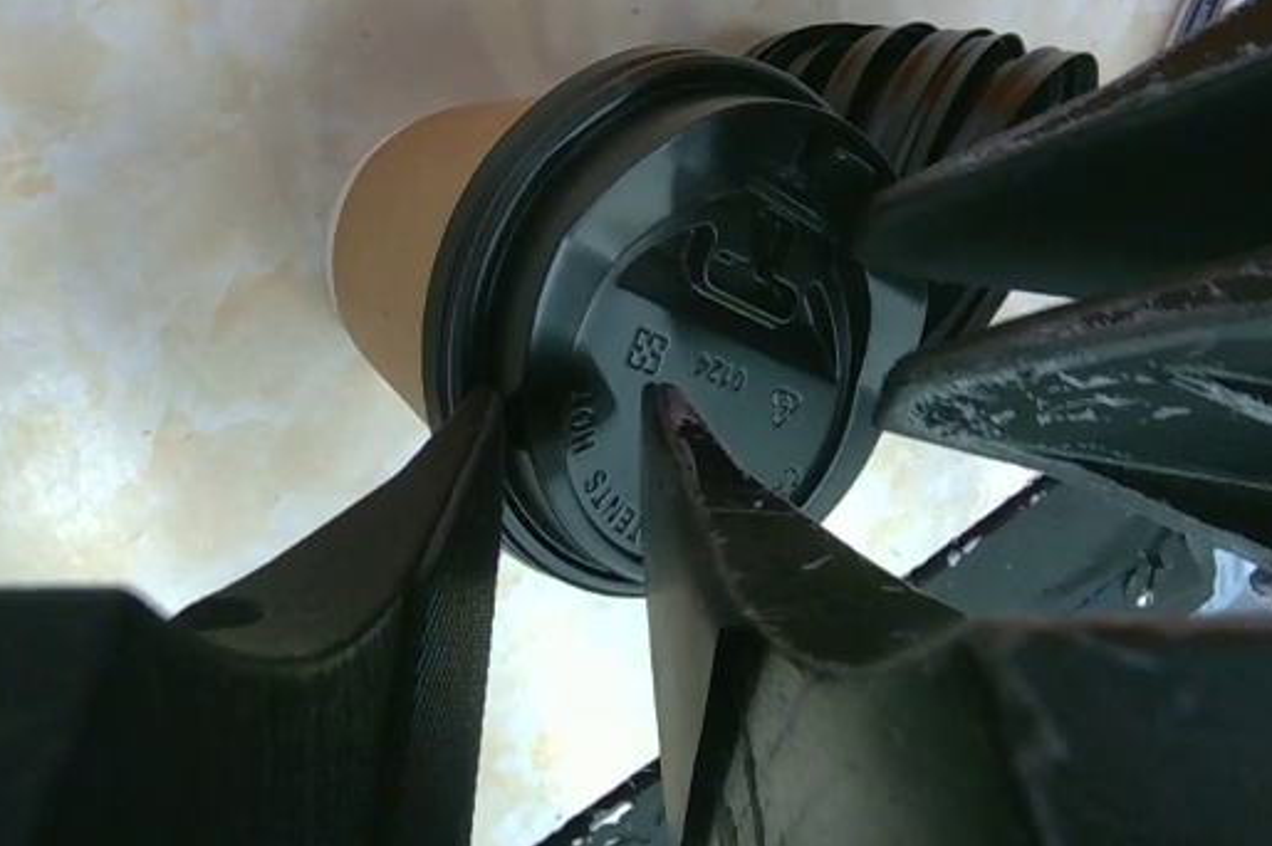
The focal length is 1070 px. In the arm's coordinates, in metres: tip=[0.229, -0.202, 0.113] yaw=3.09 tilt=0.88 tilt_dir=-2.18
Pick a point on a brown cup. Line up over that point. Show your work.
Brown cup: pixel (409, 179)
Where the gripper would land: (559, 406)
Offset right in the picture ≈ 0.008 m, ignoring height (the point only appears left of the landing spot because of the viewpoint)
Offset up in the picture ≈ 0.028 m
Picture right, in the arm's axes = (cos(yaw), sin(yaw)) = (cos(3.09), sin(3.09)) = (-0.999, 0.052)
Picture up, in the arm's axes = (-sin(yaw), cos(yaw)) = (-0.052, -0.999)
Move = offset right × picture right + offset up × picture up = 0.008 × (-0.999, 0.052) + 0.028 × (-0.052, -0.999) = (-0.009, -0.028) m
Goal = tip + move = (0.229, -0.202) + (-0.009, -0.028) = (0.220, -0.230) m
Length of the move = √((-0.009)² + (-0.028)²) = 0.029 m
Lined up already (within 0.02 m)? 0.029 ≥ 0.02, so no
